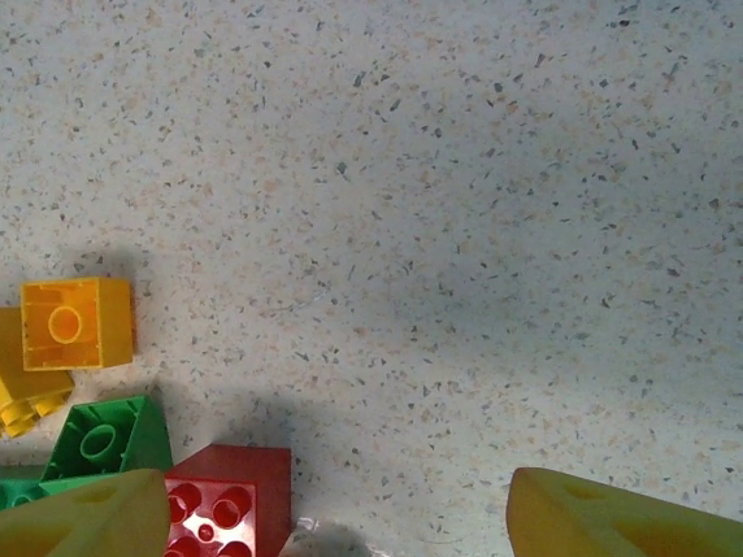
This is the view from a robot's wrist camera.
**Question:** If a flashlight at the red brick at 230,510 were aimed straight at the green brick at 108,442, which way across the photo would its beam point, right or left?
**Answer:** left

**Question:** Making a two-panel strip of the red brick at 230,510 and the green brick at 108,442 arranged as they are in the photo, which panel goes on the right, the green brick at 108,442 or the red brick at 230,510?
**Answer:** the red brick

